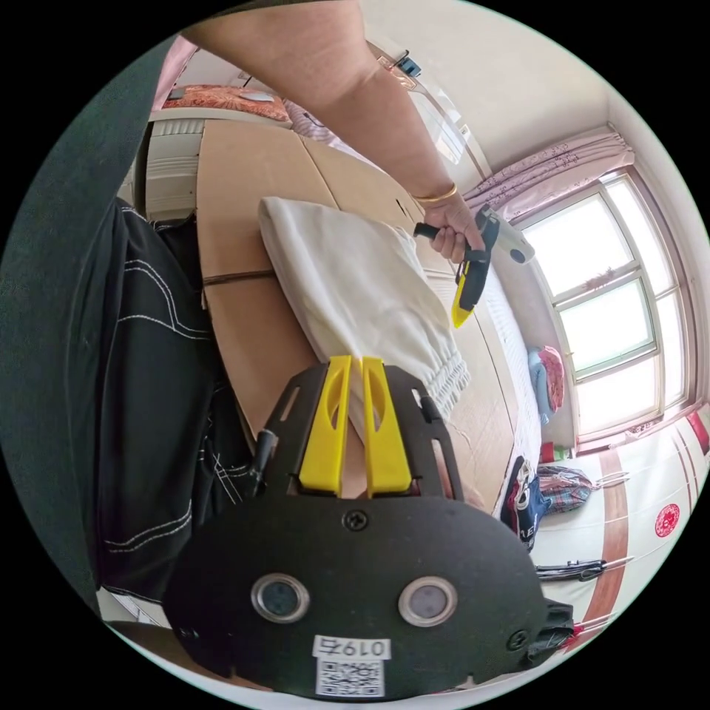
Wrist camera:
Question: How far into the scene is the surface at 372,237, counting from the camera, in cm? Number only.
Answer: 38.7

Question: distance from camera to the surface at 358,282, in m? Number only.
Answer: 0.334

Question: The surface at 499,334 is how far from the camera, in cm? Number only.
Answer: 135.4

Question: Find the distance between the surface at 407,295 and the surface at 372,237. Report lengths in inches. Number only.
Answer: 5.6

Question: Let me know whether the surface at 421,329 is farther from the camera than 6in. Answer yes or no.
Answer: Yes.

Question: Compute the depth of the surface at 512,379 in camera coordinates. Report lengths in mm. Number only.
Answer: 1261

